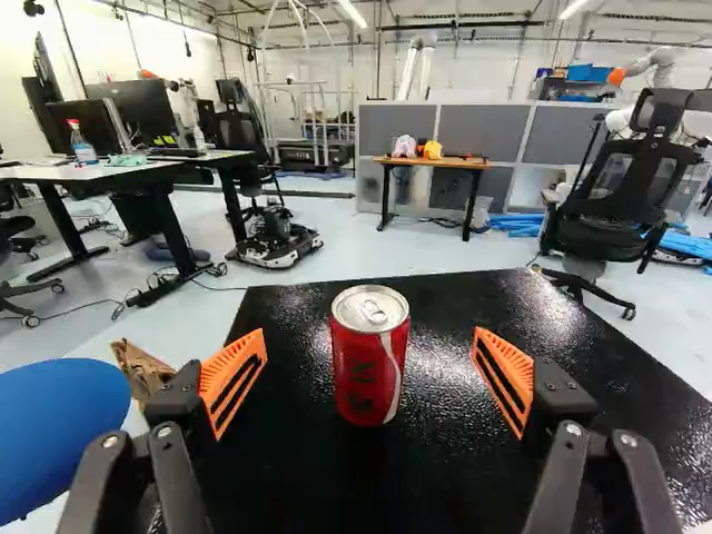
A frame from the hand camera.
Find the depth of the upright can at (362, 379).
A: 8 inches
B: 4 inches
A
the depth at the spot at (630, 266)?
A: 169 inches
B: 326 inches
C: 87 inches
D: 45 inches
C
nearer the camera? the spot at (376, 487) or the spot at (172, 324)
A: the spot at (376, 487)
B: the spot at (172, 324)
A
Can you see whether the spot at (316, 289) or the spot at (178, 165) is farther from the camera?
A: the spot at (178, 165)
B: the spot at (316, 289)
A
Is it the case that the spot at (461, 378) lies farther from the camera than the spot at (340, 338)?
A: Yes
B: No
A
